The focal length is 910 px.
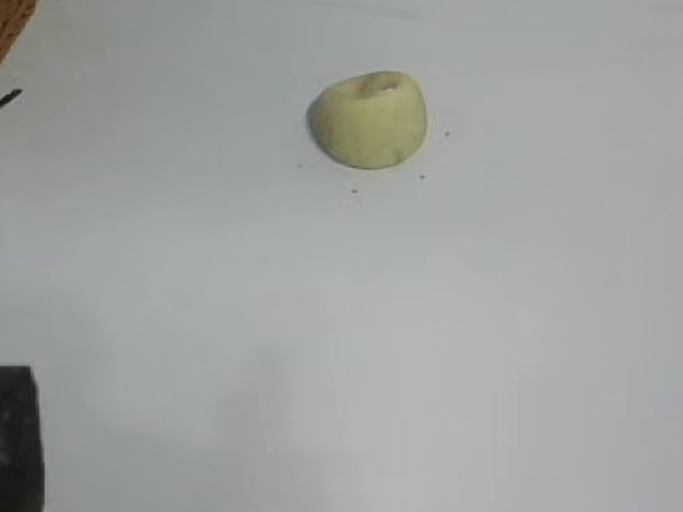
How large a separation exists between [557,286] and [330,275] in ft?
0.367

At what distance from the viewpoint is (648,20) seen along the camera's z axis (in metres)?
0.595

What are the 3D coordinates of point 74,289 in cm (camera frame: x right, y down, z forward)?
(-12.6, 1.6, 44.2)

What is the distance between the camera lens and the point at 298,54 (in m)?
0.561

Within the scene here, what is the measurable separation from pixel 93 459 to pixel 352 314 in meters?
0.130

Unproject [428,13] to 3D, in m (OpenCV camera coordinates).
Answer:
(0.058, -0.160, 0.593)

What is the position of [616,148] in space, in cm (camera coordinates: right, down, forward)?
(15.6, -6.1, 51.3)

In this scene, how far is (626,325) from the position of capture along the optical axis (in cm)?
43.5

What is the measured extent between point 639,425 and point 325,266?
163 mm

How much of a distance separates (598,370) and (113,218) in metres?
0.250

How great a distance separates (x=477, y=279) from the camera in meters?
0.451

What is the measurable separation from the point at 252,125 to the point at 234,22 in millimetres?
100

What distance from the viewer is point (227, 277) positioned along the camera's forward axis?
0.449 meters

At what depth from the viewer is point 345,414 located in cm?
40.1

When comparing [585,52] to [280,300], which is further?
[585,52]

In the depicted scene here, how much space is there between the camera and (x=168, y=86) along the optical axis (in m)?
0.539

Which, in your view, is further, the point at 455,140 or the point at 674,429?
the point at 455,140

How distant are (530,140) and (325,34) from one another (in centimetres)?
15.2

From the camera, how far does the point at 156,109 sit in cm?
52.6

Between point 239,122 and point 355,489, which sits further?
point 239,122

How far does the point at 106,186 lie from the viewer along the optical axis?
487 millimetres
